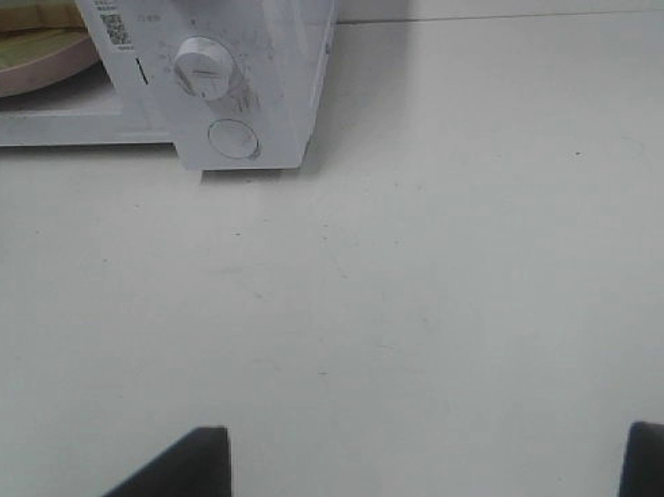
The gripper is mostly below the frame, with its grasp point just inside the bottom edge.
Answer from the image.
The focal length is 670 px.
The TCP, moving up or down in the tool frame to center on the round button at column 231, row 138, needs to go 0.004 m up.
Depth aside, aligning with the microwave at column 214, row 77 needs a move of 0.131 m left and 0.049 m up.
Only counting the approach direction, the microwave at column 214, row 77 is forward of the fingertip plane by 0.369 m.
